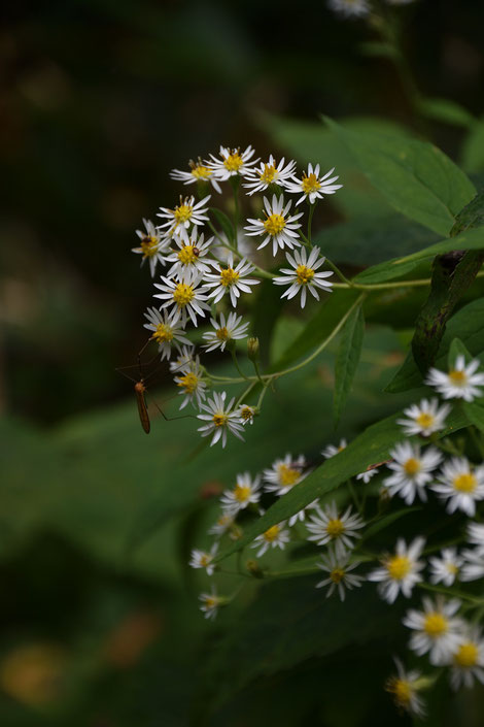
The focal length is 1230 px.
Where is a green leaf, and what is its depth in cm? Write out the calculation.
Location: (410, 175)
Opposite edges: (324, 119), (461, 208)
Span in the image = √((461 − 324)² + (208 − 119)²) = 163 px
True span ≈ 4.8 cm
Depth = focal length × true span / span in the image = 1230 × 4.8 / 163 = 36.2 cm
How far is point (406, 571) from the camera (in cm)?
28.6
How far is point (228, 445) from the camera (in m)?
0.432
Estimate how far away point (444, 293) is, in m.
0.302
